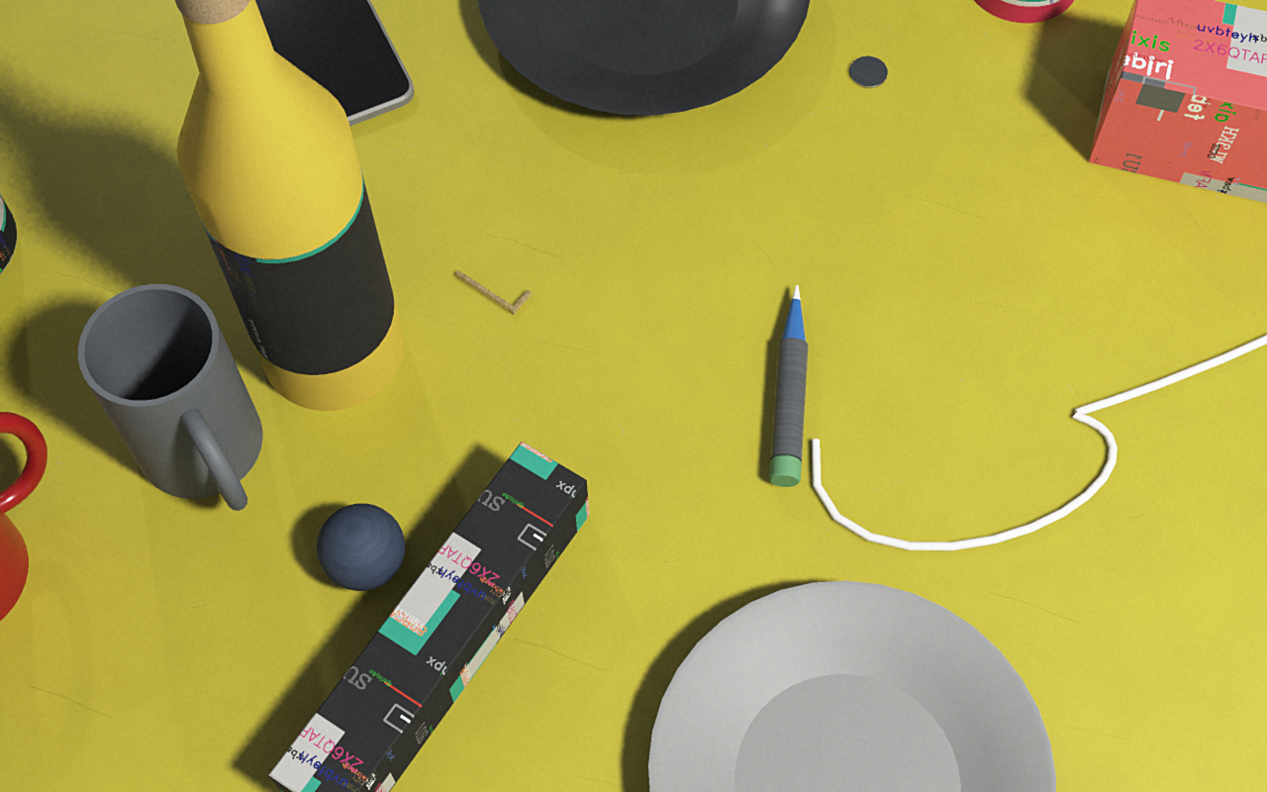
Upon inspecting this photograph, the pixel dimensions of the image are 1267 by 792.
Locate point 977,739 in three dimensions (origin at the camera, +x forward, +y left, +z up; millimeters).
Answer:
(823, -162, -161)

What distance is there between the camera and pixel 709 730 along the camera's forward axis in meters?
0.824

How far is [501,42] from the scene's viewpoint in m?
1.000

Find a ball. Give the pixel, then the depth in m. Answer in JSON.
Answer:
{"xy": [360, 546], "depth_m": 0.836}

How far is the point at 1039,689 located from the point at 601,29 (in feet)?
1.489

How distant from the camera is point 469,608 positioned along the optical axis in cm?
81.8

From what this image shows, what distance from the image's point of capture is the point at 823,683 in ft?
2.759

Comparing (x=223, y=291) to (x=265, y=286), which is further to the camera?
(x=223, y=291)

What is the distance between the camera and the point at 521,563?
0.828 m

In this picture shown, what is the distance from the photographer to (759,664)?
83.9 cm

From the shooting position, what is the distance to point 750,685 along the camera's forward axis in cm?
83.6

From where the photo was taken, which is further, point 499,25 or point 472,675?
point 499,25

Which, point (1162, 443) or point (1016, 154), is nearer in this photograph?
point (1162, 443)

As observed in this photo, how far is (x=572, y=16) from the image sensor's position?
1.030 m

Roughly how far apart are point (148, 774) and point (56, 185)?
0.348 metres

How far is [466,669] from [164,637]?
0.154m

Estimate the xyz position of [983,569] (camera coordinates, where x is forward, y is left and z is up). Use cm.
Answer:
(87.1, -17.4, -8.6)

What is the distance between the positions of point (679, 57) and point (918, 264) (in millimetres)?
189

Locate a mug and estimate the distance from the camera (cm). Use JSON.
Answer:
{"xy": [157, 362], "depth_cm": 88.7}
